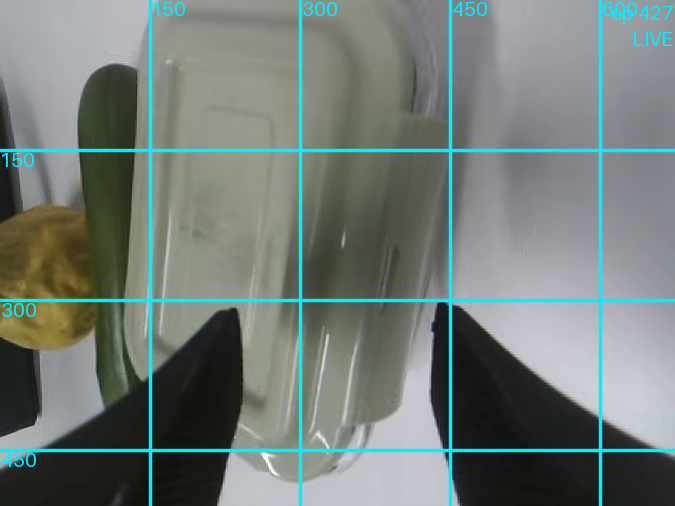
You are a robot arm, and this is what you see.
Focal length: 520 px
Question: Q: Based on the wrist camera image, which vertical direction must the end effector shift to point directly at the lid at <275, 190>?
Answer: up

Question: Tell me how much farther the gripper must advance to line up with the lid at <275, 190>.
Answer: approx. 35 mm

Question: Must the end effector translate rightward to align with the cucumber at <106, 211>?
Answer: no

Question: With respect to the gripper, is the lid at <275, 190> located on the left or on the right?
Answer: left

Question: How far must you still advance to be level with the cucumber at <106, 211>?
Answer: approx. 111 mm

